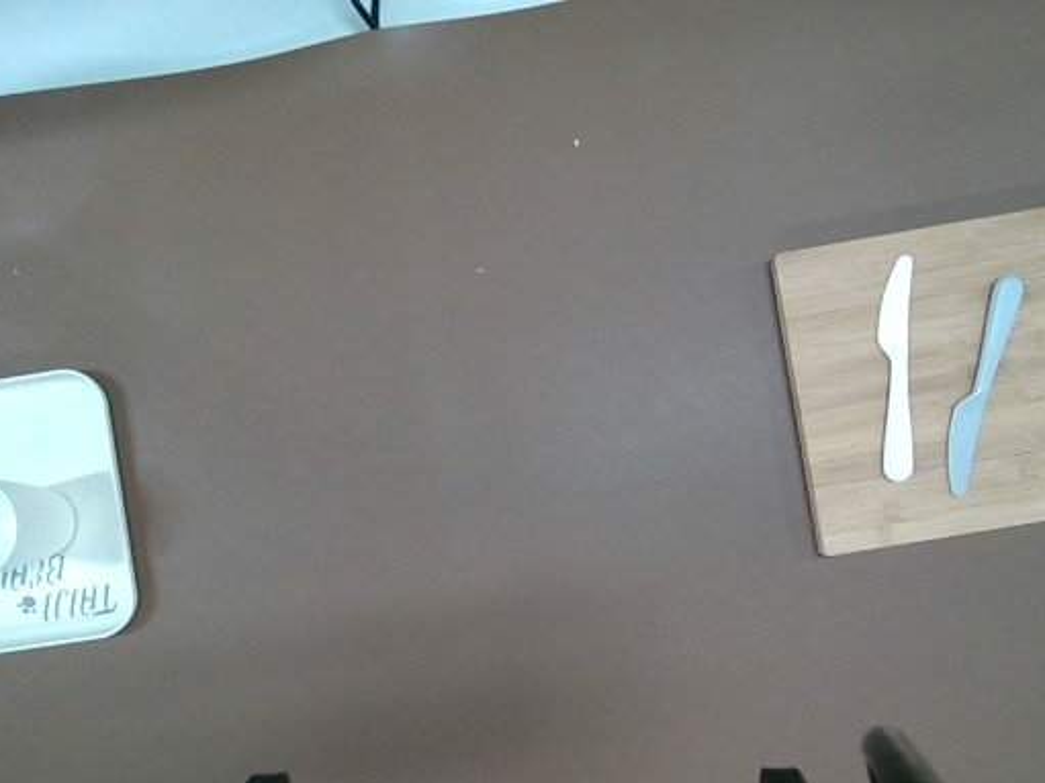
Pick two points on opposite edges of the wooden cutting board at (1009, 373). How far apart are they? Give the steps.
Actual size ≈ 23.8 cm
Edge pixels: (984, 219), (1034, 521)
Apparent size = √((1034 - 984)² + (521 - 219)²) = 306 px
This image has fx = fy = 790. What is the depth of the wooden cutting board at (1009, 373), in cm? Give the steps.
Depth = focal length × actual size / apparent size = 790 × 23.8 / 306 = 61.4 cm
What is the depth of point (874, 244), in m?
0.610
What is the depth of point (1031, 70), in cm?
61.9
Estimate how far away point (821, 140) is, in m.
0.624
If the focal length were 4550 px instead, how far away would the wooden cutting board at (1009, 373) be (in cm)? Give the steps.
Depth = focal length × actual size / apparent size = 4550 × 23.8 / 306 = 353.9 cm
